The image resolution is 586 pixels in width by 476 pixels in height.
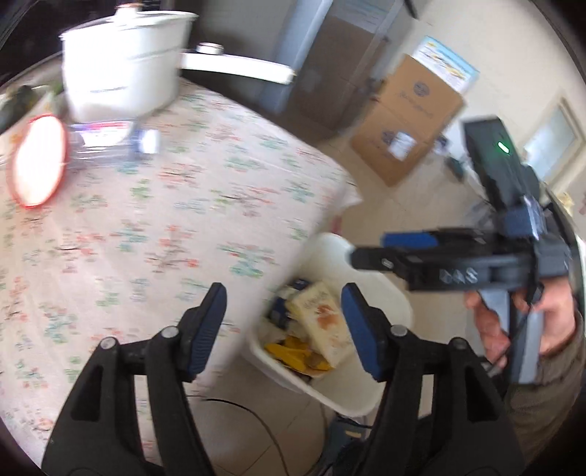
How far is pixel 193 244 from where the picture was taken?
215 mm

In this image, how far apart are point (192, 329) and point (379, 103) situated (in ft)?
3.742

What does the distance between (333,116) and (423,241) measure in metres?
0.892

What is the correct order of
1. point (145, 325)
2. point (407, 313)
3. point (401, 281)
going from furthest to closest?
point (401, 281) > point (407, 313) > point (145, 325)

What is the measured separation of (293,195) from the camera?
29.9cm

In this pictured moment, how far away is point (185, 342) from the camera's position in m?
0.068

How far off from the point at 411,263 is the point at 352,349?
34.3 centimetres

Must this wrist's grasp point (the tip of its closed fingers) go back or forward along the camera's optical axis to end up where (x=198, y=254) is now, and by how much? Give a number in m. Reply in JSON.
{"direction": "forward", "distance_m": 0.080}

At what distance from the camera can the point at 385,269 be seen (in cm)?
14.7

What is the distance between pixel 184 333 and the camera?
72 millimetres

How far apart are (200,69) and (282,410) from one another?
0.711 m

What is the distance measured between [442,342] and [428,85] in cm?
106.2

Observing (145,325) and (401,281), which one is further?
(401,281)

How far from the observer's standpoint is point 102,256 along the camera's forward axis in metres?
0.170

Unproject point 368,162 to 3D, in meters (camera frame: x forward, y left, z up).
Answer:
(1.063, -0.440, 0.350)

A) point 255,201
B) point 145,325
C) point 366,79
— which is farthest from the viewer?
point 366,79

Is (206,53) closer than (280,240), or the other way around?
(280,240)

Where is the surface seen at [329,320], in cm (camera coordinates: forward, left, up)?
(38.3, -8.5, -16.4)

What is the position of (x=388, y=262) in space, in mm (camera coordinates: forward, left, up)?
(144, -73, -22)

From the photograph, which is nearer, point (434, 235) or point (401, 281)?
point (434, 235)

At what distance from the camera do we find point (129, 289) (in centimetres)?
16.7

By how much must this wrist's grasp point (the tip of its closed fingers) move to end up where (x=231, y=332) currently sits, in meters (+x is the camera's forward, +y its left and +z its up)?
(0.051, 0.045, -0.055)

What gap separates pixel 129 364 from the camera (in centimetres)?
5.7

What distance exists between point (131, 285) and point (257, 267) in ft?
0.418

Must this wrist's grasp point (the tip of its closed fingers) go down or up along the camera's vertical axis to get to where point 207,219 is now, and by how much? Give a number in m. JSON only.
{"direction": "up", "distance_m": 0.046}

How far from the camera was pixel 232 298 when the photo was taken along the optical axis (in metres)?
0.199

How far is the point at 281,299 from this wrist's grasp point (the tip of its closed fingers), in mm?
265
